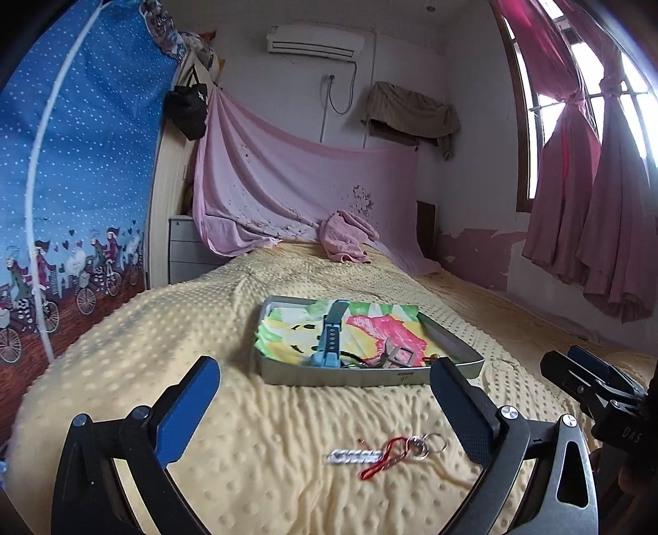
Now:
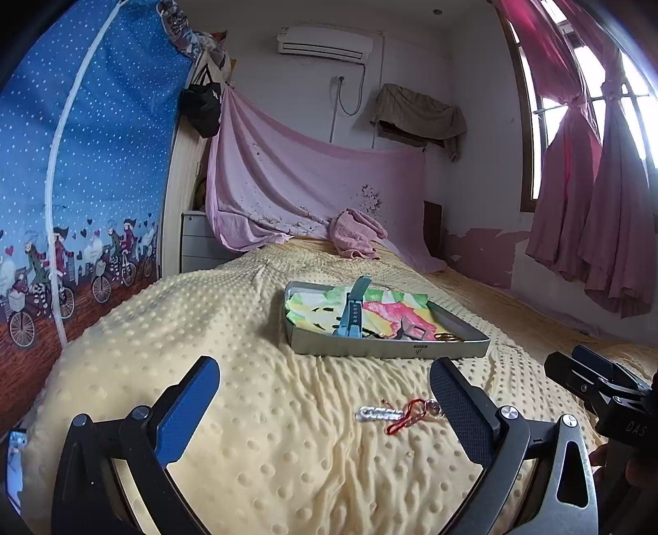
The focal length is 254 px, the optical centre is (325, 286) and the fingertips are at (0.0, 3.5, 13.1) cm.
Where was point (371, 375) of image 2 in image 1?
[348, 410]
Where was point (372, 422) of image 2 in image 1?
[345, 466]
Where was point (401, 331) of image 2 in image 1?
[385, 356]
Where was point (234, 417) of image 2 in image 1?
[191, 465]
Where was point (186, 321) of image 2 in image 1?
[151, 351]
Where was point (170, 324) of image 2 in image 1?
[132, 356]
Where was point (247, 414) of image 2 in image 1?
[205, 461]
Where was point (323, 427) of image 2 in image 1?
[287, 475]
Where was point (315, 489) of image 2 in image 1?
out of view
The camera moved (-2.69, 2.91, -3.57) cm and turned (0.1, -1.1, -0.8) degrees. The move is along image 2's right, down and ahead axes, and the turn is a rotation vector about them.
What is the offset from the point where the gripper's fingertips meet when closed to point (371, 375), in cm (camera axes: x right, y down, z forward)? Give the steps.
In image 1: (348, 410)
Lens distortion: too large to triangulate
Depth by eye ≈ 28.6 cm
Right of the camera ≈ 5.5 cm
Down from the camera ≈ 10.5 cm
From the fingertips = (right, down, depth) - fingertips = (5.5, 10.5, 28.6) - (0.0, 3.5, 13.1) = (5.5, 7.0, 15.5) cm
Is that point where the fingertips would close? no
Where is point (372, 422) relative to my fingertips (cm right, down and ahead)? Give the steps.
In image 1: (345, 466)
Lens distortion: too large to triangulate
Depth by eye ≈ 22.0 cm
Right of the camera ≈ 4.6 cm
Down from the camera ≈ 13.2 cm
From the fingertips = (right, down, depth) - fingertips = (4.6, 13.2, 22.0) - (0.0, 3.5, 13.1) = (4.6, 9.7, 8.9) cm
Is that point where the fingertips would close? no
